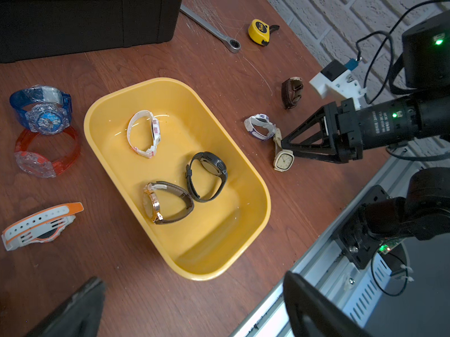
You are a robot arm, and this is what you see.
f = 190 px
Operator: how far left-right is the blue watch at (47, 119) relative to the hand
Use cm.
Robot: 18.2 centimeters left.
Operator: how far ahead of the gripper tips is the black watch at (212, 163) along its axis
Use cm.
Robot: 19.7 centimeters.
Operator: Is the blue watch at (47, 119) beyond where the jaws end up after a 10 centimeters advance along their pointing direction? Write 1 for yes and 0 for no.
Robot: 1
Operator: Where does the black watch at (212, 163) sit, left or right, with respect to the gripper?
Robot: Right.
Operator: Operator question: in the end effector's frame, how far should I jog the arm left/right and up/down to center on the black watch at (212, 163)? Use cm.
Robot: 2.3 centimeters right, then 3.1 centimeters down.
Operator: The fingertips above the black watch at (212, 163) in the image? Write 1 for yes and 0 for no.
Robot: 0.
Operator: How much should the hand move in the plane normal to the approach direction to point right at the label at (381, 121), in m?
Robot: 0.251 meters right, then 0.029 meters up.
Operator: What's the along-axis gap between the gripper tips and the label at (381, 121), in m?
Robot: 0.195 meters.
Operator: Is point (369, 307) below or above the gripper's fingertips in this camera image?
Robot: Below.
